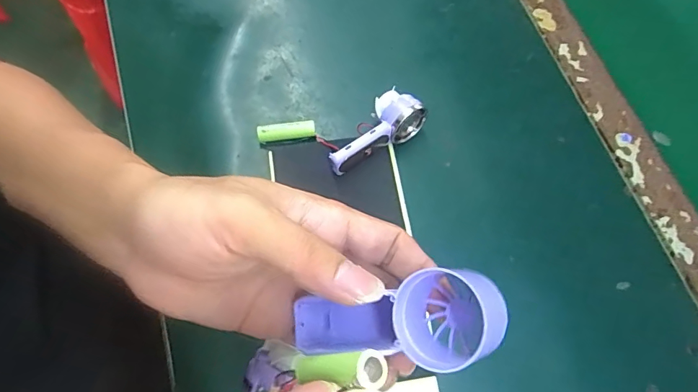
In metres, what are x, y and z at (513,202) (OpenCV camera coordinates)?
(0.141, 0.005, 0.385)

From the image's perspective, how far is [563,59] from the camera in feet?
1.460

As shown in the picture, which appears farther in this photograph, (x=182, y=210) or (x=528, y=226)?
(x=528, y=226)

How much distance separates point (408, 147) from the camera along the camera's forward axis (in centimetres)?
40.3

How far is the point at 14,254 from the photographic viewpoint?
287 mm

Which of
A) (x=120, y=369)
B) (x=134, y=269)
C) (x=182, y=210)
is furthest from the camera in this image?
(x=120, y=369)

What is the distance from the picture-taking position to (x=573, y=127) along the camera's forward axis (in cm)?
41.5

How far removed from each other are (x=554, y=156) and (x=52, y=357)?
41.6cm

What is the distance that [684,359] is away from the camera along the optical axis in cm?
34.2

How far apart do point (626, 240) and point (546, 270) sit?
0.075 meters

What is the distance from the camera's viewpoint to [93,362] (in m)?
0.308

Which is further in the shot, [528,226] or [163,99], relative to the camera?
[163,99]

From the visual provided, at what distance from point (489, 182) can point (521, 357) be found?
144 millimetres

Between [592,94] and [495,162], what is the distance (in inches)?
4.85

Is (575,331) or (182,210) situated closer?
(182,210)

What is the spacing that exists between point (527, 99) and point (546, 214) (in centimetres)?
11.9

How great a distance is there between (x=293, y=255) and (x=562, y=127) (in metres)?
0.332

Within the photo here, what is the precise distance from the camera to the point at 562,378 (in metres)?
0.335

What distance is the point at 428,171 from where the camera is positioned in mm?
398

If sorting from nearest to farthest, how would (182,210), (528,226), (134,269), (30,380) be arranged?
1. (182,210)
2. (134,269)
3. (30,380)
4. (528,226)

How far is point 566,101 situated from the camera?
427 mm

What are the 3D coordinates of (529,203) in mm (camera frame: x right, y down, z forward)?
(154, 6, 384)

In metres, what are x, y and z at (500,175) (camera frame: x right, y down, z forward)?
(0.133, -0.018, 0.395)
